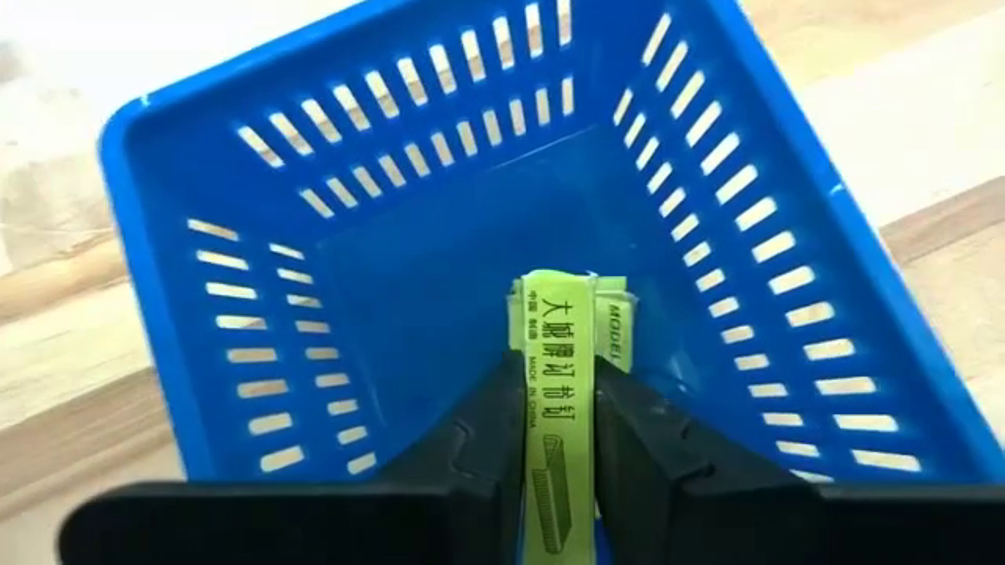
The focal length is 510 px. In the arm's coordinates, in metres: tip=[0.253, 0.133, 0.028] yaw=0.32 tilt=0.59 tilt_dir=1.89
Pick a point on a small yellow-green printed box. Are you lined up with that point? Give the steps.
Small yellow-green printed box: pixel (561, 391)
Going straight down, the gripper lands at: (553, 376)
Offset right in the image ≈ 0.000 m
Offset up in the image ≈ -0.003 m
Image right, in the arm's axes = (cos(yaw), sin(yaw)) = (cos(0.32), sin(0.32)) = (0.949, 0.315)
Image up, in the arm's axes = (-sin(yaw), cos(yaw)) = (-0.315, 0.949)
Move = offset right × image right + offset up × image up = 0.000 × (0.949, 0.315) + (-0.003) × (-0.315, 0.949) = (0.001, -0.003) m
Goal = tip + move = (0.253, 0.133) + (0.001, -0.003) = (0.254, 0.130) m
Length of the move = √(0.001² + (-0.003)²) = 0.003 m
Lined up (within 0.02 m)? 0.003 < 0.02, so yes
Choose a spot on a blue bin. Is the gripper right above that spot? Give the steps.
Blue bin: pixel (393, 204)
Going straight down, the gripper lands at: (553, 376)
Offset right in the image ≈ -0.044 m
Offset up in the image ≈ 0.052 m
Image right, in the arm's axes = (cos(yaw), sin(yaw)) = (cos(0.32), sin(0.32)) = (0.949, 0.315)
Image up, in the arm's axes = (-sin(yaw), cos(yaw)) = (-0.315, 0.949)
Move = offset right × image right + offset up × image up = -0.044 × (0.949, 0.315) + 0.052 × (-0.315, 0.949) = (-0.058, 0.035) m
Goal = tip + move = (0.253, 0.133) + (-0.058, 0.035) = (0.195, 0.168) m
Length of the move = √((-0.058)² + 0.035²) = 0.068 m
Lined up (within 0.02 m)? 0.068 ≥ 0.02, so no
